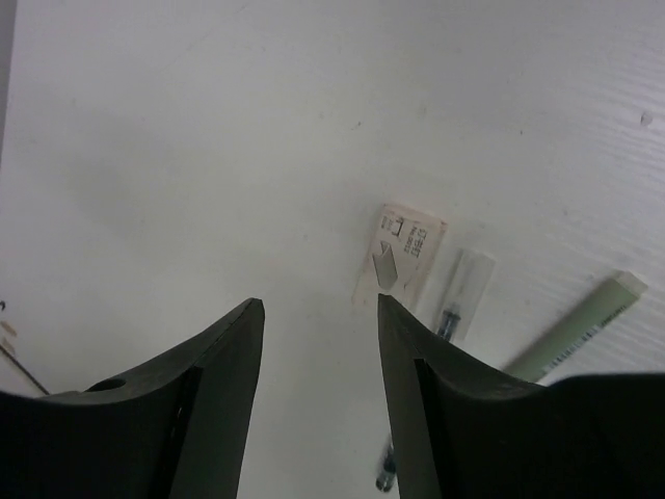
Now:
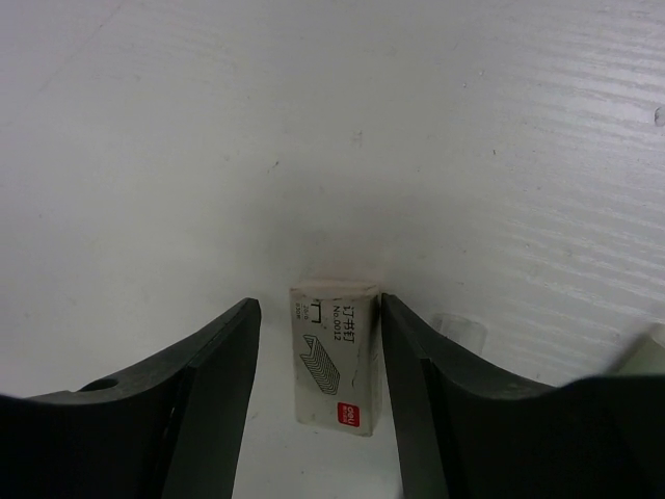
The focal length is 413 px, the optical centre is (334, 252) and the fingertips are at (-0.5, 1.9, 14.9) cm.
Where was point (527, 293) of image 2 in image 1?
[529, 239]
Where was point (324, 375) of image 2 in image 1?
[385, 274]
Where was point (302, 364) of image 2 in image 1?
[372, 262]
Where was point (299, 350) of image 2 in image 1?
[373, 251]
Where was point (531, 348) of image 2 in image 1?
[526, 280]
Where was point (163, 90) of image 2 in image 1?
[282, 61]
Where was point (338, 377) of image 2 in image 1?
[395, 279]
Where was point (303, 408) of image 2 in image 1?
[359, 294]
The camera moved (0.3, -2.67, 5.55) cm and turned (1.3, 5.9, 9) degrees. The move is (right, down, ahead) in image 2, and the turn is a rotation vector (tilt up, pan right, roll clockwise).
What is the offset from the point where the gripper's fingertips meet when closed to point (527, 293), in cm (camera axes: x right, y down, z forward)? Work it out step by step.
Same point in image 1: (529, 239)
Lens distortion: small
Corrected for the turn = (529, 239) rotated by (-1.3, -5.9, -9) degrees = (476, 223)
Disparity in y = 223 - 293 = -70 px
Pixels from centre = 223 - 252 = -29 px
Depth = (focal length * move down - pixels from centre * move ahead) / disparity = (413 * (-2.67) - (-29) * 5.55) / (-70) = (-1102.71 - (-160.95)) / (-70) = -941.76 / (-70) = 13.5 cm
Right of the camera = (x - centre x) * depth / focal length = (527 - 334) * 13.5 / 413 = 6.3 cm
Down from the camera = (y - centre y) * depth / focal length = (293 - 252) * 13.5 / 413 = 1.3 cm
Offset = (right, down, depth) - fingertips = (6.3, 1.3, 13.5) - (-0.5, 1.9, 14.9) = (6.8, -0.6, -1.4) cm
Would the fingertips close on that exact spot? no
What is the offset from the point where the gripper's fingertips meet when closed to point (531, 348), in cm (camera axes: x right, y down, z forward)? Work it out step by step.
Same point in image 1: (526, 280)
Lens distortion: small
Corrected for the turn = (526, 280) rotated by (-1.3, -5.9, -9) degrees = (479, 262)
Disparity in y = 262 - 348 = -86 px
Pixels from centre = 262 - 252 = 10 px
Depth = (focal length * move down - pixels from centre * move ahead) / disparity = (413 * (-2.67) - 10 * 5.55) / (-86) = (-1102.71 - 55.5) / (-86) = -1158.21 / (-86) = 13.5 cm
Right of the camera = (x - centre x) * depth / focal length = (531 - 334) * 13.5 / 413 = 6.4 cm
Down from the camera = (y - centre y) * depth / focal length = (348 - 252) * 13.5 / 413 = 3.1 cm
Offset = (right, down, depth) - fingertips = (6.4, 3.1, 13.5) - (-0.5, 1.9, 14.9) = (6.9, 1.2, -1.4) cm
Would the fingertips close on that exact spot? no
